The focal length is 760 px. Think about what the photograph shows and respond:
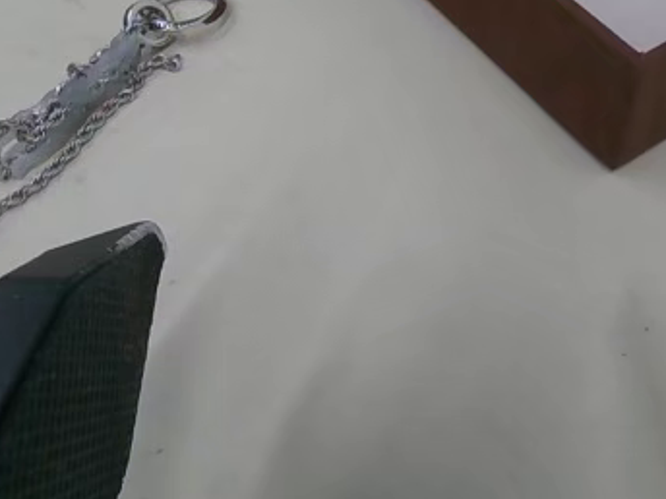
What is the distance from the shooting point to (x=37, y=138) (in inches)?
6.33

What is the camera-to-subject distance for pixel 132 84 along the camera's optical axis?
0.168 m

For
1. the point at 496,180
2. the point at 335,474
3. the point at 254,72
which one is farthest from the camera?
the point at 254,72

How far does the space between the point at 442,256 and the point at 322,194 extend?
1.06 inches

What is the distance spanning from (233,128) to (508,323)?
0.070 meters

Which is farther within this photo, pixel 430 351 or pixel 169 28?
pixel 169 28

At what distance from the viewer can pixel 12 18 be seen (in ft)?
0.611

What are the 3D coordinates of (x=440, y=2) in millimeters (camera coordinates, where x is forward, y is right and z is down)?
(166, 24, -56)

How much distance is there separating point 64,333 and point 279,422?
0.057 meters

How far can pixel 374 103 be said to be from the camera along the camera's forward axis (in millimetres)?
158

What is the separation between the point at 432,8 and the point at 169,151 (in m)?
0.068

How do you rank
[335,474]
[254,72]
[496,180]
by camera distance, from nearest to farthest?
[335,474]
[496,180]
[254,72]

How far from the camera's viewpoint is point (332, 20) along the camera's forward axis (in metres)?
0.172

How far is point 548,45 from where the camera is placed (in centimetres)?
13.6

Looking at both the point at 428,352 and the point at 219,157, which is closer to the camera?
the point at 428,352

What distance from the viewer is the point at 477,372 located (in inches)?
4.90

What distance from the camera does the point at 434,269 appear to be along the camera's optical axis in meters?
0.135

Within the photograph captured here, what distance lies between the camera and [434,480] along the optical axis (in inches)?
4.59

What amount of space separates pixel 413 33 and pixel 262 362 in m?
0.083

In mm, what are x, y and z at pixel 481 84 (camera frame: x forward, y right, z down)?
(157, 31, -35)

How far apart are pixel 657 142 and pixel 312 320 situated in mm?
74

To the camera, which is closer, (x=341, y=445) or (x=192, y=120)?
(x=341, y=445)

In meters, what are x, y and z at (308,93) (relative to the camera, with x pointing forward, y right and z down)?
(0.161, -0.005, -0.033)
